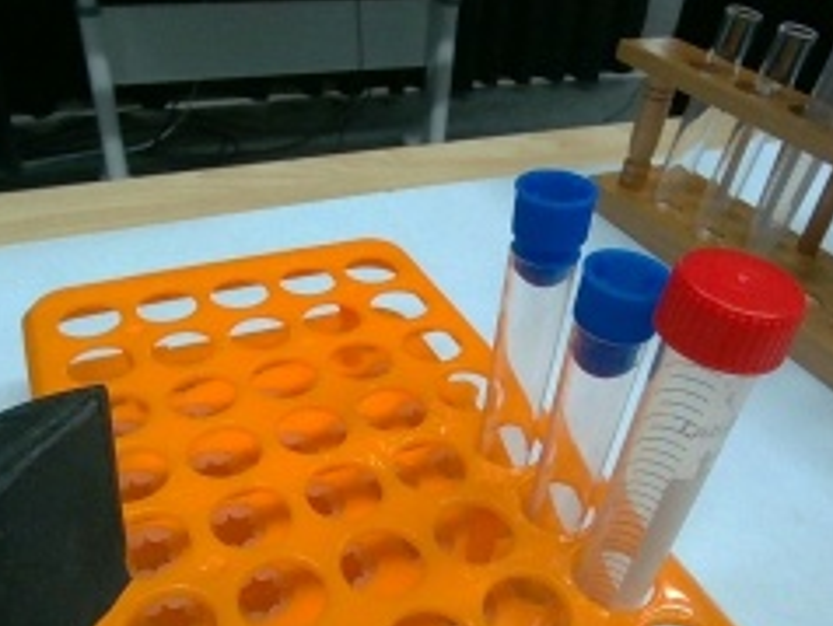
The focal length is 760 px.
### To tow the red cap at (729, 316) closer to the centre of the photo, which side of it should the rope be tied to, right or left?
left

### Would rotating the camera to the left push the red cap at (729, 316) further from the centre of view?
yes

